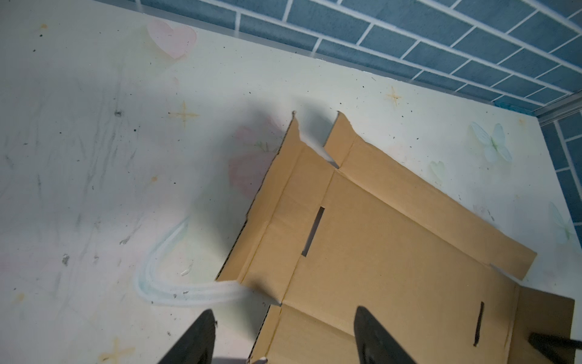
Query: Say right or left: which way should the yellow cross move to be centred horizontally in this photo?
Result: right
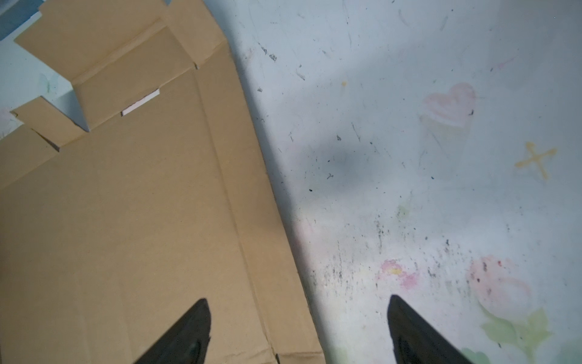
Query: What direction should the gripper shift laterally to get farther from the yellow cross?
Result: left
